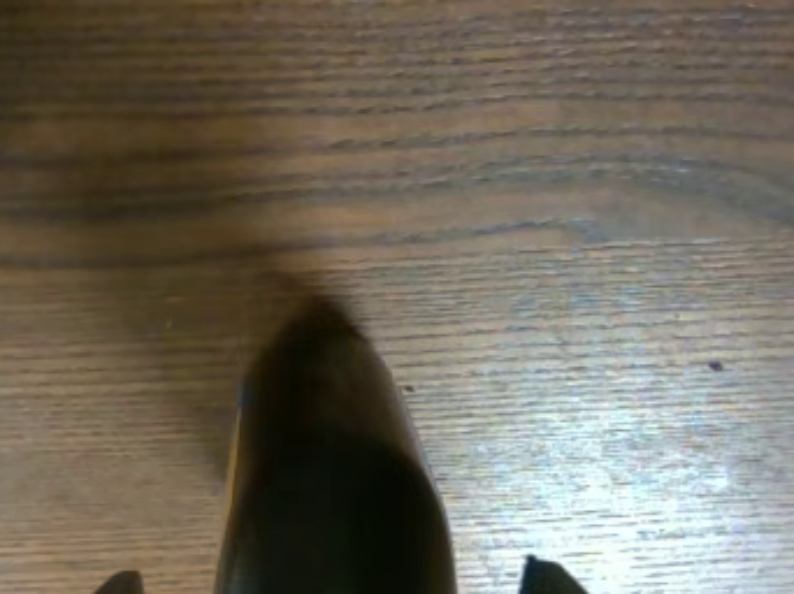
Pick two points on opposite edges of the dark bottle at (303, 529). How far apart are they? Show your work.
Actual size ≈ 2.9 cm
Endpoints: (226, 529), (446, 529)
Size in the image = 446 − 226 = 220 px
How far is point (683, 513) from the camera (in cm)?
17.5
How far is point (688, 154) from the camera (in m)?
0.145
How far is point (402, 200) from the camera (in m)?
0.147
